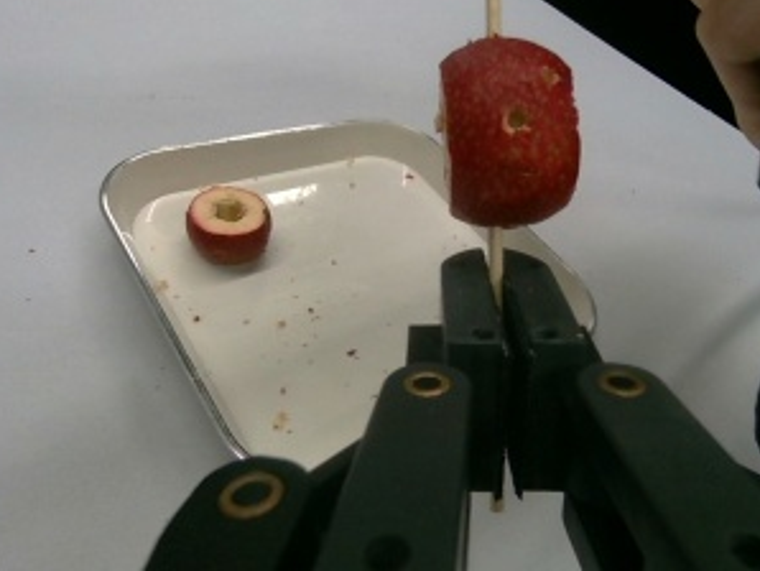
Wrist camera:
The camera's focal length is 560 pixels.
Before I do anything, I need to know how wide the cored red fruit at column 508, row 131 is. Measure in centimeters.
2.1cm.
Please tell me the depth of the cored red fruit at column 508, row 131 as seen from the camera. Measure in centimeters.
8.2cm.
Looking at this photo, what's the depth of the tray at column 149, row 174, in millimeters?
210mm.
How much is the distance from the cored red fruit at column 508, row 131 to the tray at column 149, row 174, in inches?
6.9in.
